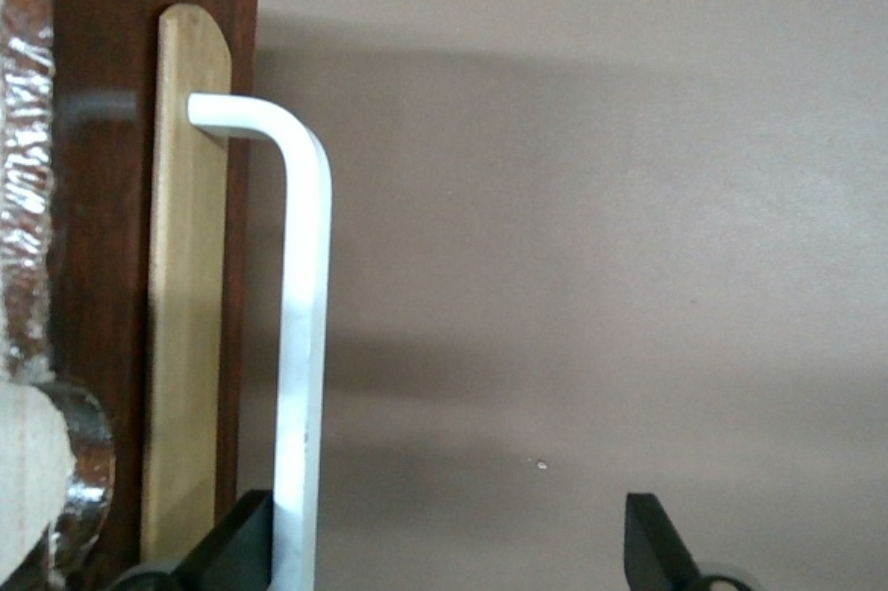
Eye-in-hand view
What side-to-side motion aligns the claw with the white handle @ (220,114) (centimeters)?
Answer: left 5.2 cm
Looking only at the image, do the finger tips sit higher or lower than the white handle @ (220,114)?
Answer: lower
